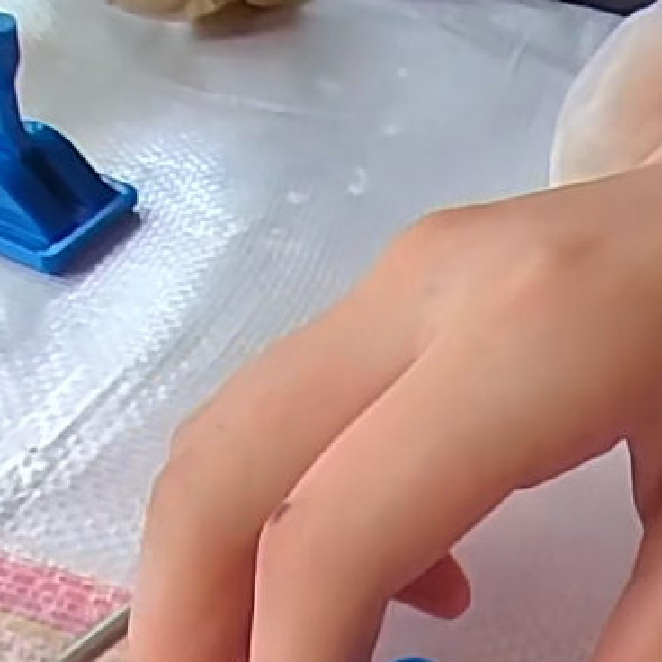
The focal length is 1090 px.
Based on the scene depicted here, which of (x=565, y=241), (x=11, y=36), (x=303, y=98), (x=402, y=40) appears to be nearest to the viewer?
(x=565, y=241)

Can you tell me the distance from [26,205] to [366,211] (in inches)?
3.14

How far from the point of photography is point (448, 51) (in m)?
0.340

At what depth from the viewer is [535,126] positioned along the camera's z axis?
306 millimetres

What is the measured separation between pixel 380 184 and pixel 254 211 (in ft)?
0.118

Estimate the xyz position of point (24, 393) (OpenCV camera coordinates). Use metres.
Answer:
(-0.059, 0.012, 0.210)

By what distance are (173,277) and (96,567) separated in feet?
0.265

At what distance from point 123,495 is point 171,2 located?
17.9 cm

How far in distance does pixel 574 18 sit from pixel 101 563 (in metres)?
0.265

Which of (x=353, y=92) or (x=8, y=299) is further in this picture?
(x=353, y=92)

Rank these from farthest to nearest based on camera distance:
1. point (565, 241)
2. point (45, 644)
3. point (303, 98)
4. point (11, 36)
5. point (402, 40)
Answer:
point (402, 40) → point (303, 98) → point (11, 36) → point (45, 644) → point (565, 241)

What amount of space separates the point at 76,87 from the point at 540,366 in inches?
8.73

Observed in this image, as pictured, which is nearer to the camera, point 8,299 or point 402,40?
point 8,299

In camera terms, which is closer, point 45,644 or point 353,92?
point 45,644

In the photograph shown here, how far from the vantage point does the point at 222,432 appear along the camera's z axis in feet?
0.438

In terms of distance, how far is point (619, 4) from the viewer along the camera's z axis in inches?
14.83

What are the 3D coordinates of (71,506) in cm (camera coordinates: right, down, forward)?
(-4.5, 3.1, 18.9)

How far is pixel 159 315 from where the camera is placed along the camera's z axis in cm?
23.1

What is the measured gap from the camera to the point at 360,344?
131 mm

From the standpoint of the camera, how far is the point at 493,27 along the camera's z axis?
355mm

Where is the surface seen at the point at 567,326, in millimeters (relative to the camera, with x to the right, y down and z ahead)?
(25, 0, 116)

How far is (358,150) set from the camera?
287 mm

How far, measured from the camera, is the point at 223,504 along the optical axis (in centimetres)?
13.1
